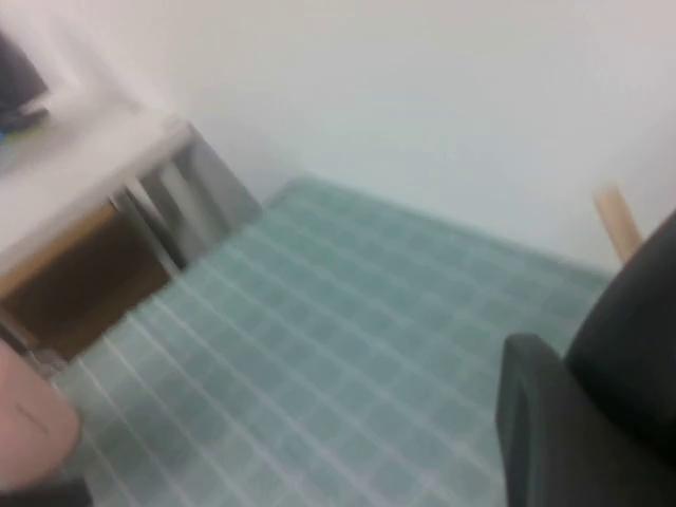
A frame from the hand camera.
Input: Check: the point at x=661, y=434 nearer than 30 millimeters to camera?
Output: no
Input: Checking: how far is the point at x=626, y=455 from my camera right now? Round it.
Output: 3 inches
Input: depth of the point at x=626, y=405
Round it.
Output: 3 inches
